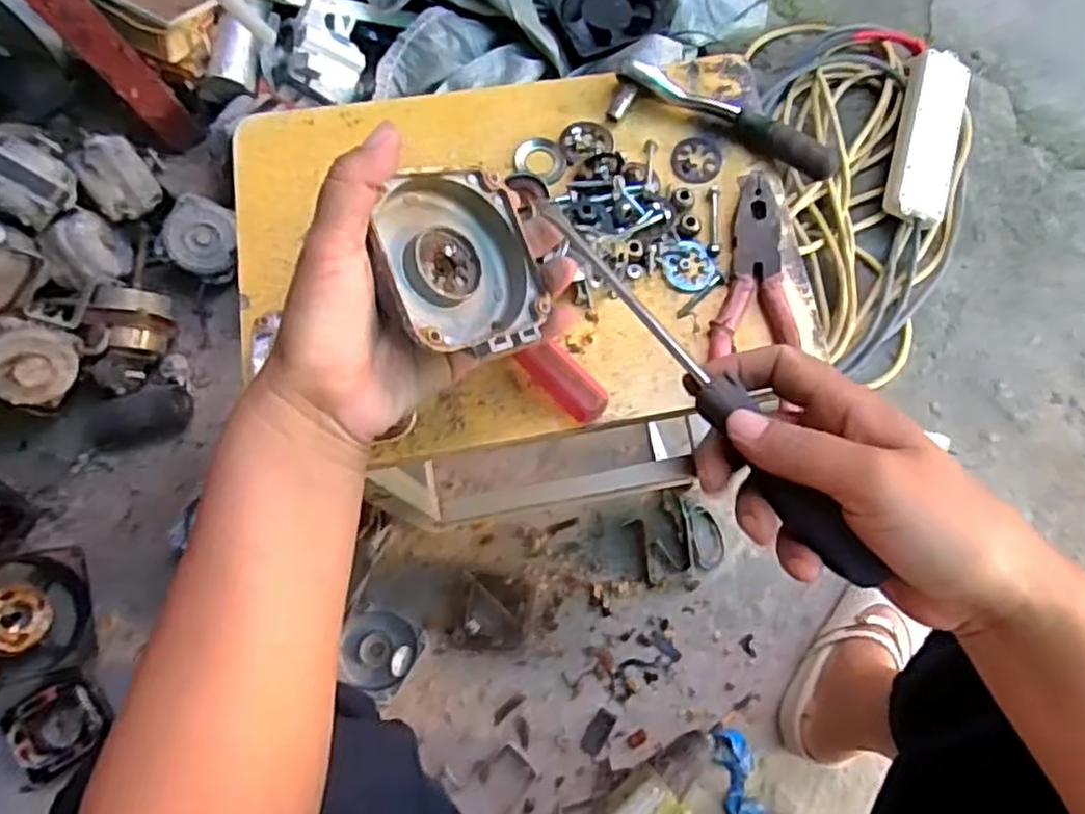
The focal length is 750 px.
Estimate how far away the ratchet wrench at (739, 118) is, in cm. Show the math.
Opposite edges: (620, 68), (836, 169)
Actual span across the line of sight: about 15.2 cm
Span in pixels = sqrt((836 - 620)^2 + (169 - 68)^2) = 238 px
Depth = focal length * actual span / span in pixels = 750 * 15.2 / 238 = 47.9 cm
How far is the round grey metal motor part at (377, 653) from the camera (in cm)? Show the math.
Opposite edges: (381, 608), (381, 699)
Actual span across the line of sight: about 9.5 cm
Span in pixels = 699 - 608 = 91 px
Depth = focal length * actual span / span in pixels = 750 * 9.5 / 91 = 78.3 cm
